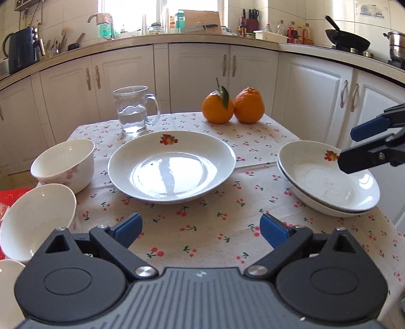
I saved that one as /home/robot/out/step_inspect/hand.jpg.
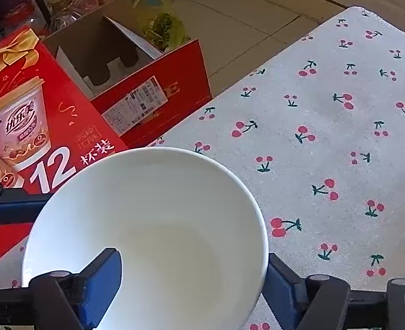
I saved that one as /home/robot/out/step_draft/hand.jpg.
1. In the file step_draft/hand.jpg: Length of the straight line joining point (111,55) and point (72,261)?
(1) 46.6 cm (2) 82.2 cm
2
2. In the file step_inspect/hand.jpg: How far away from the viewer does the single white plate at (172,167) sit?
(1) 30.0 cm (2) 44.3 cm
1
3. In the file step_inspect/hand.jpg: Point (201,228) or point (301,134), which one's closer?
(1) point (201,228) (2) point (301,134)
1
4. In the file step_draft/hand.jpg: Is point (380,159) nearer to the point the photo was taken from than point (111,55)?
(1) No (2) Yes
2
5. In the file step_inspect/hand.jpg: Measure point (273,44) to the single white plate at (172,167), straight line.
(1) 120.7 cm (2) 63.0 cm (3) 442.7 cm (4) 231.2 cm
1
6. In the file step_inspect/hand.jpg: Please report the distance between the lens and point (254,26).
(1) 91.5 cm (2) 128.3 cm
2
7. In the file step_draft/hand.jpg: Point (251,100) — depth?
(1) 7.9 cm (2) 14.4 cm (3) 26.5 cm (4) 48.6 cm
3
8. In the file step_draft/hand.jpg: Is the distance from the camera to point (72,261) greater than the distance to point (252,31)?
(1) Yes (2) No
2
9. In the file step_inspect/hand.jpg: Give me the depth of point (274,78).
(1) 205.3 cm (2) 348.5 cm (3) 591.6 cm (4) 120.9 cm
4
